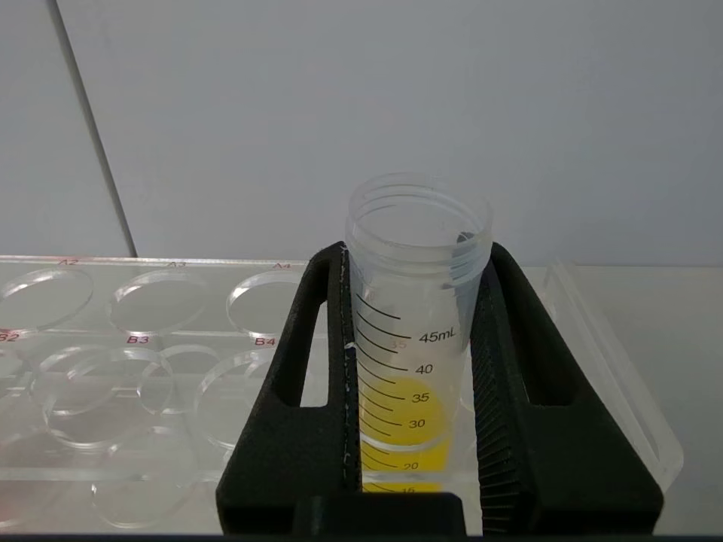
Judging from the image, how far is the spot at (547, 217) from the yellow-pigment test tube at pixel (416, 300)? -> 7.1 inches.
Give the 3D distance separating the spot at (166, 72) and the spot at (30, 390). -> 5.8 inches.
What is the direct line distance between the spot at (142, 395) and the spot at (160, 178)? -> 4.8 inches.
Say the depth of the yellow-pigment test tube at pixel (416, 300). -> 5.0 inches.
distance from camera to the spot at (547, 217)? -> 10.9 inches.
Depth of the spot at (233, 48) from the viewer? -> 8.7 inches.
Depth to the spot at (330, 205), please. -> 10.6 inches.
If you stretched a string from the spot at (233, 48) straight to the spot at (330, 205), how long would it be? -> 3.5 inches.
